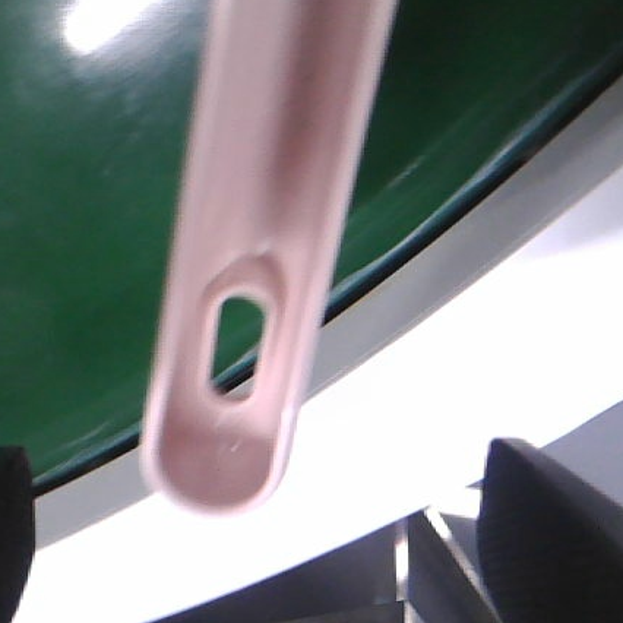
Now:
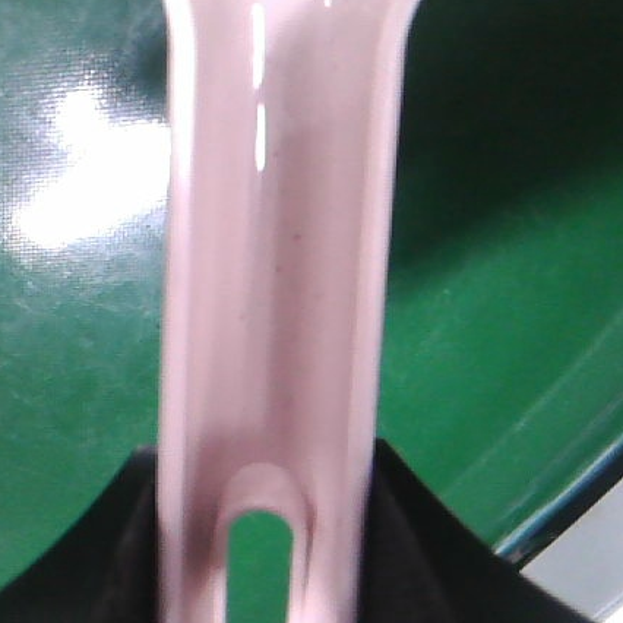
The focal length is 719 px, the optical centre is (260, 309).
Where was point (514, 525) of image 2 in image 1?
[535, 107]
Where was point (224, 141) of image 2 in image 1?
out of view
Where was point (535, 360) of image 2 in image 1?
out of view
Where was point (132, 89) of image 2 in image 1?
out of view
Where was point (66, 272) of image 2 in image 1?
out of view
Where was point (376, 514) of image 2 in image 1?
on the gripper
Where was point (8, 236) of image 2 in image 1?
out of view
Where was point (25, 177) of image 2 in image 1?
out of view
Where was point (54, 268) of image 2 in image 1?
out of view
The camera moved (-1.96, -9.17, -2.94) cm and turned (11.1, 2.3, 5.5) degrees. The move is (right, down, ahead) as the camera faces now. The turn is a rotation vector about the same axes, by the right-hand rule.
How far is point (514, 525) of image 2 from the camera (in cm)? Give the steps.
Same point in image 1: (535, 107)
Lens distortion: small
With the camera's turn undone = (535, 107) rotated by (-11.1, -2.3, -5.5) degrees = (480, 230)
Shift in y = 230 - 525 = -295 px
Pixels from centre = 230 - 309 = -79 px
Depth = (focal length * move down - pixels from centre * move ahead) / shift = (719 * (-9.17) - (-79) * (-2.94)) / (-295) = (-6593.23 - 232.26) / (-295) = -6825.49 / (-295) = 23.1 cm
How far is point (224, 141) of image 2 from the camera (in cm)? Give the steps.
Same point in image 1: out of view, so can't triangulate
Depth by eye ≈ 10.1 cm
